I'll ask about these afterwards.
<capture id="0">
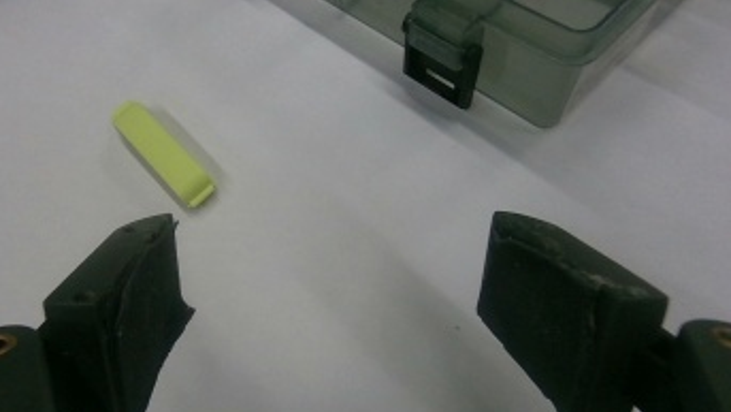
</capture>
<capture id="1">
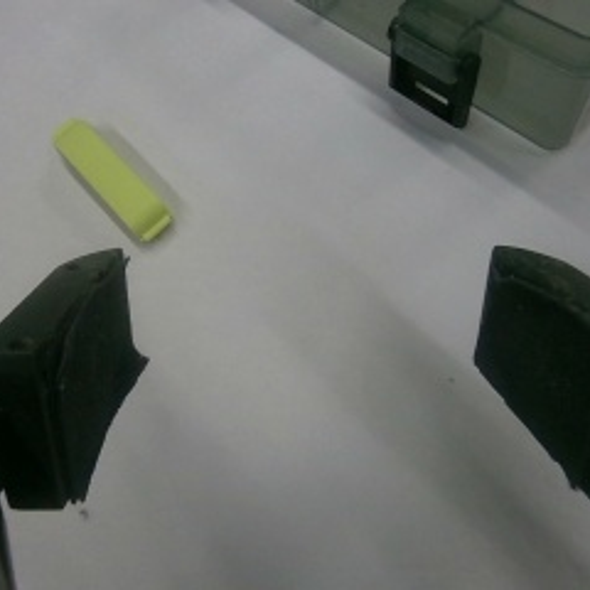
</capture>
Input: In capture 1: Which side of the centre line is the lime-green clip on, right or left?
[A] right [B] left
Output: B
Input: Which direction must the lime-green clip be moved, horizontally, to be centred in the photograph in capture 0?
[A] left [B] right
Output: B
